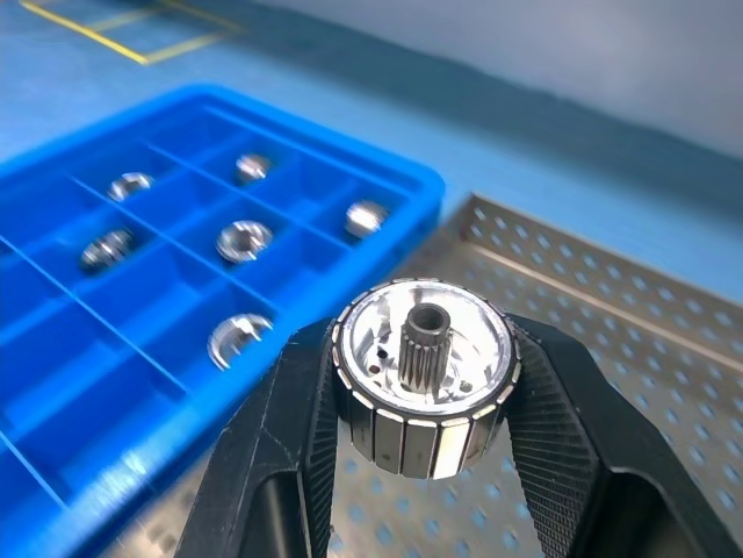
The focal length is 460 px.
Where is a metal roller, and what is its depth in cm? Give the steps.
Pixel: (423, 385)
Edge pixels: (421, 279), (432, 477)
Apparent span = √((432 - 421)² + (477 - 279)²) = 198 px
Actual span ≈ 3.7 cm
Depth = focal length · actual span / apparent span = 460 · 3.7 / 198 = 8.6 cm
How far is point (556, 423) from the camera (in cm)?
6.6
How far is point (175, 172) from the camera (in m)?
0.325
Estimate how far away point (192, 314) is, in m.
0.241
